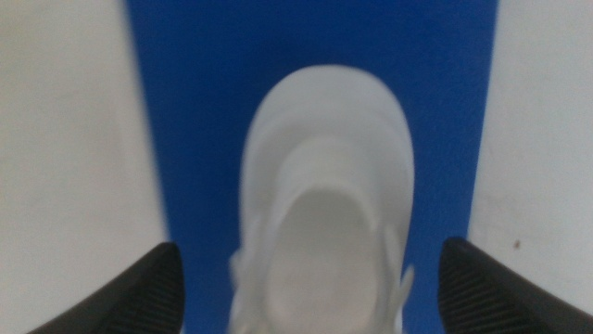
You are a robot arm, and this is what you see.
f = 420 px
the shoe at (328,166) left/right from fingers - 0.6 cm to the right.
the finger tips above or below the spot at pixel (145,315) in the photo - Above.
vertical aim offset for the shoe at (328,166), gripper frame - 1.9 cm up.
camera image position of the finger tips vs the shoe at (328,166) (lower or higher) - Lower.
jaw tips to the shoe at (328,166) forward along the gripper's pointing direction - 3.2 cm.
